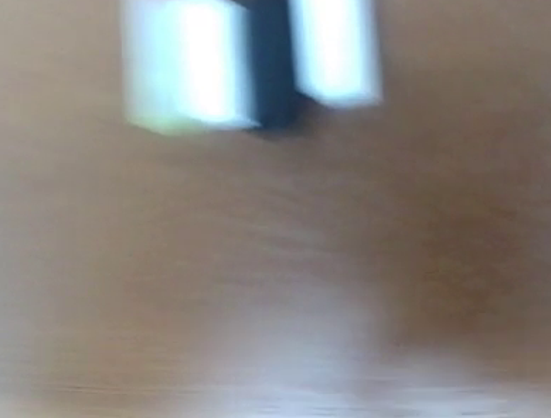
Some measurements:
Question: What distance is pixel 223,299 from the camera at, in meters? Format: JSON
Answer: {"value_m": 0.17}

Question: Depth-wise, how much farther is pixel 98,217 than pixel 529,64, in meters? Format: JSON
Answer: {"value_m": 0.04}

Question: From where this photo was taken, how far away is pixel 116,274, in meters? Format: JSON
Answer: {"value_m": 0.18}

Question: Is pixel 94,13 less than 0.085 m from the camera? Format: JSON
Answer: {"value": false}

